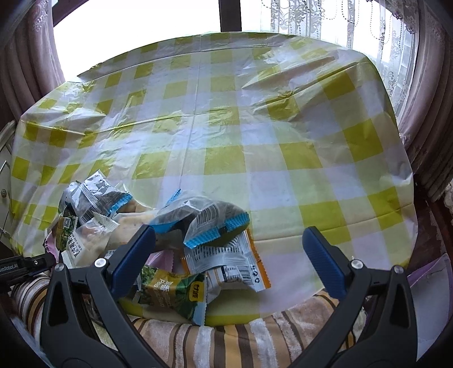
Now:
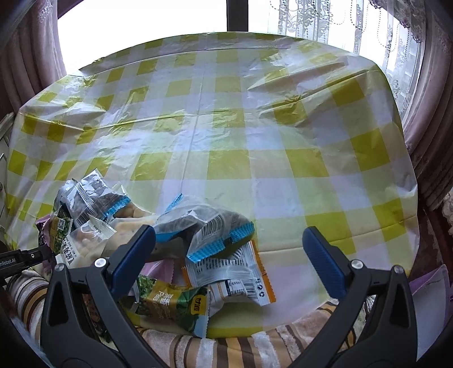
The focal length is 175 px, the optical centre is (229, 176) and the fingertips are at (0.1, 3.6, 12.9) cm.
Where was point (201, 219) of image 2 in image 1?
[196, 208]
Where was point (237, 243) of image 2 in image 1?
[232, 231]
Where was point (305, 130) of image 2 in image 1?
[298, 124]
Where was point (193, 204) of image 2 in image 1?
[190, 196]
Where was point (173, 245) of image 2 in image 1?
[172, 237]
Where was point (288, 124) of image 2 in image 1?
[282, 119]
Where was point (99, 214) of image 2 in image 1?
[103, 211]
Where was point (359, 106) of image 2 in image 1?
[350, 98]
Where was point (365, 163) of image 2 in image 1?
[359, 153]
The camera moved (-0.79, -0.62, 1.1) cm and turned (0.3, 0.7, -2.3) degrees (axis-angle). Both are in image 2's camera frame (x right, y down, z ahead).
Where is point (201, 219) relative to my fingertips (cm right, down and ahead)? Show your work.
Match in image 1: (196, 208)
Lens distortion: too large to triangulate
Depth by eye ~ 12.0 cm
Right of the camera ~ -2.0 cm
Down from the camera ~ 3.1 cm
Offset = (right, down, depth) - fingertips = (-2.0, 3.1, 12.0) - (0.1, 3.6, 12.9) = (-2.1, -0.5, -0.9) cm
Between the fingers? maybe
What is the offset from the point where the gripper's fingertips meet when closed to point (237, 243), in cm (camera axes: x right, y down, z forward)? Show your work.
Match in image 1: (232, 231)
Lens distortion: too large to triangulate
Depth by eye ~ 14.9 cm
Right of the camera ~ 0.7 cm
Down from the camera ~ 6.0 cm
Offset = (right, down, depth) - fingertips = (0.7, 6.0, 14.9) - (0.1, 3.6, 12.9) = (0.6, 2.4, 2.0) cm
Between the fingers? no
